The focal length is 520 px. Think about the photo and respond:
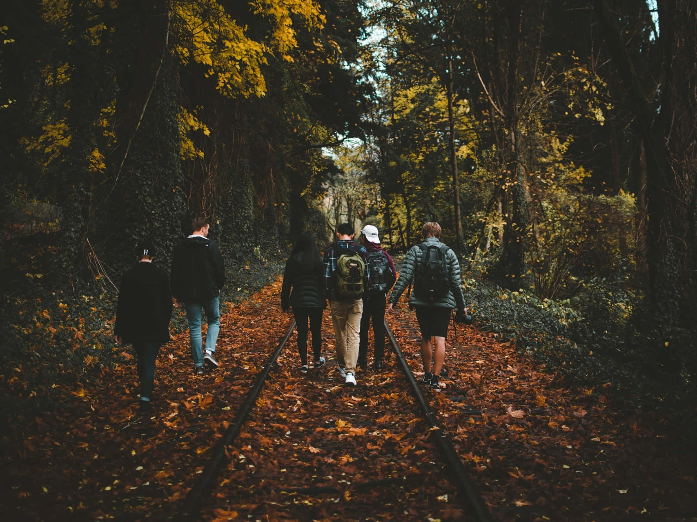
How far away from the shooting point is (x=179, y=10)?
40.9ft

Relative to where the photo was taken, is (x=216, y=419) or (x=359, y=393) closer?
(x=216, y=419)

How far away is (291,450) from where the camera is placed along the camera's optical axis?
5162 mm

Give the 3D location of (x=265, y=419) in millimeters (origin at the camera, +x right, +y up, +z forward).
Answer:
(-938, -1792, 5888)

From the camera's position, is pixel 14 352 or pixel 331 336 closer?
pixel 14 352

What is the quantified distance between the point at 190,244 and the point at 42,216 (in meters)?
6.30

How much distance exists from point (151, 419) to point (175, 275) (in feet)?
7.35

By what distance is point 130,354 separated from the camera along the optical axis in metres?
8.74

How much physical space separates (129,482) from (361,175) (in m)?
40.9

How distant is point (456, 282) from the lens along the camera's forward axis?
266 inches

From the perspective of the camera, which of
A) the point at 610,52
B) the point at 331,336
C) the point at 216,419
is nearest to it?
the point at 216,419

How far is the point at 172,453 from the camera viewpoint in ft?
16.2

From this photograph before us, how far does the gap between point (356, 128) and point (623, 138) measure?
13.8 meters

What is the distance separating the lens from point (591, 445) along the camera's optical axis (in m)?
5.14

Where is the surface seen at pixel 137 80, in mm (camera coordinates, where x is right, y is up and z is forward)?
(-4793, 4094, 11833)

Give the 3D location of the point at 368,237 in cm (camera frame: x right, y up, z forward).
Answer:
(30, 34, 751)

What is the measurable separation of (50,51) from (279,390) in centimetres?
851

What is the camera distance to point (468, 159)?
106 ft

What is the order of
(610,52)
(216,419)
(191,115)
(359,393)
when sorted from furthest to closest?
(191,115) → (610,52) → (359,393) → (216,419)

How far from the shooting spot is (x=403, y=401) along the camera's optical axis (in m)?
6.45

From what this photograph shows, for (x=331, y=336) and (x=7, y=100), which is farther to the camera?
(x=331, y=336)

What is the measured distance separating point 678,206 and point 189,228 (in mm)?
12547

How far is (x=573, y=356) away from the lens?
27.0 ft
